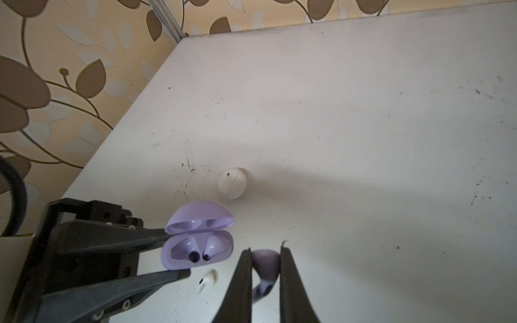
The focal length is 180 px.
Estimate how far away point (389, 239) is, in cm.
22.3
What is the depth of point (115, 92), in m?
0.570
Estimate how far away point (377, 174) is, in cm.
26.1
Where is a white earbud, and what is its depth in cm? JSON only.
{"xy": [206, 279], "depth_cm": 25.0}
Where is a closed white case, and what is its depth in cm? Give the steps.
Location: (232, 183)
Edges: (222, 194), (243, 172)
Span in the image = √((243 − 222)² + (194 − 172)²) = 30 px
Real span ≈ 4.8 cm
Distance = focal length × real span / span in the image = 180 × 4.8 / 30 = 28.8 cm
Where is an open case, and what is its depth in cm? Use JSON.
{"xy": [196, 252], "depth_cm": 12.5}
